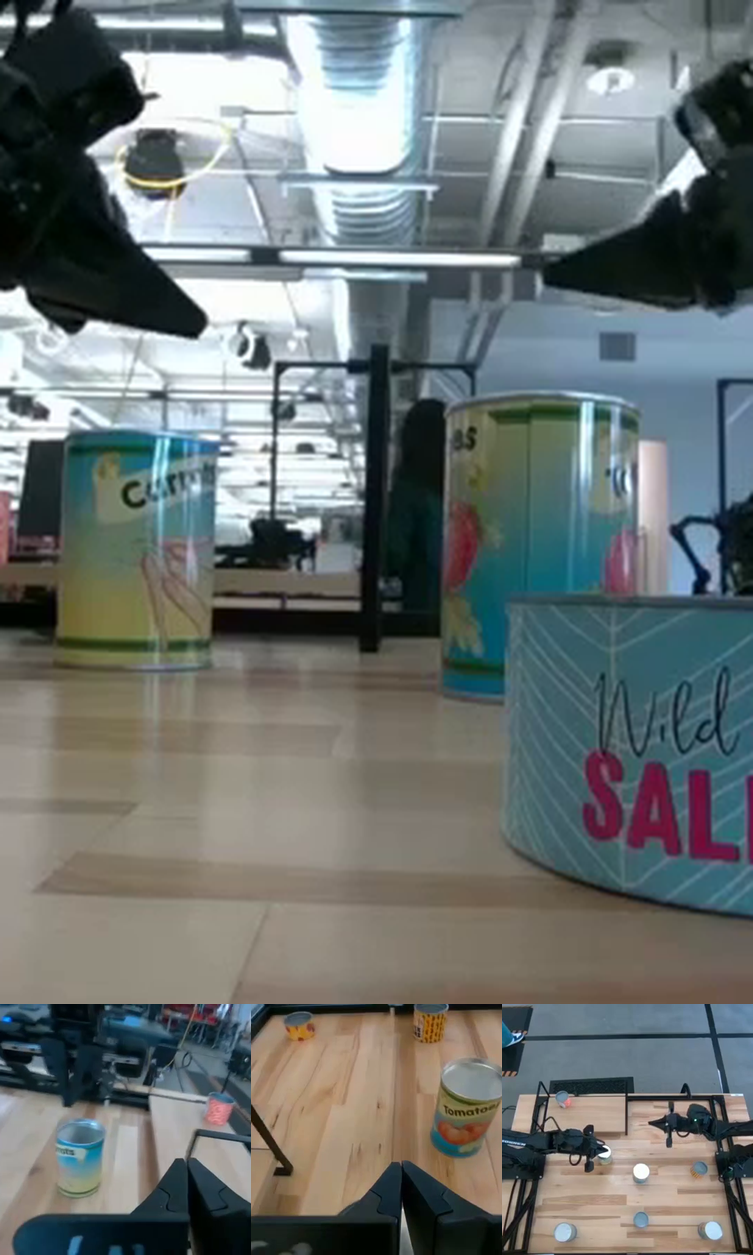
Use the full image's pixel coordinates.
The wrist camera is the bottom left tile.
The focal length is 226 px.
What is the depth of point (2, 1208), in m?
0.294
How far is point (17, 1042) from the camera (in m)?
0.277
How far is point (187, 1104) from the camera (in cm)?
62.3
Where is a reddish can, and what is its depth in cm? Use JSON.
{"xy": [220, 1108], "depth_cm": 53.2}
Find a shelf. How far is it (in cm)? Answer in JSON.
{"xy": [203, 1143], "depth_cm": 45.9}
